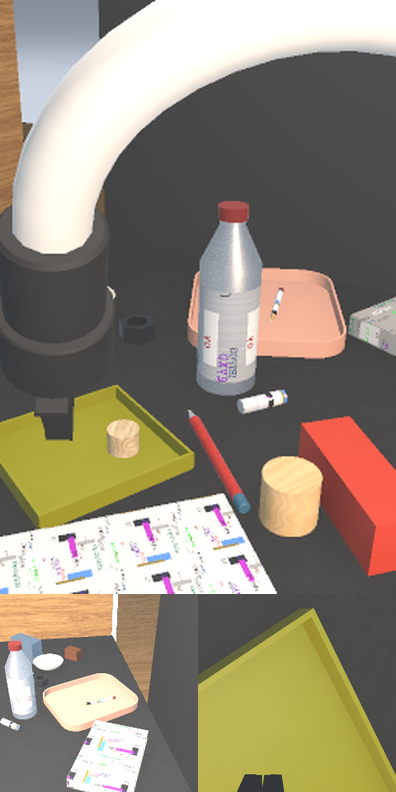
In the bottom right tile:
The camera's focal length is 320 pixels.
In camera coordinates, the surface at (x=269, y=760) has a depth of 7 inches.
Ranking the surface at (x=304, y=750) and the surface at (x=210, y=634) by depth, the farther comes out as the surface at (x=304, y=750).
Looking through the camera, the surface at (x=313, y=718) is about 7 inches away.
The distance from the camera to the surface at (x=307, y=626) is 6 inches.
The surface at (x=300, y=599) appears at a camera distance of 6 inches.
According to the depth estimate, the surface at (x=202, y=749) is 6 inches from the camera.
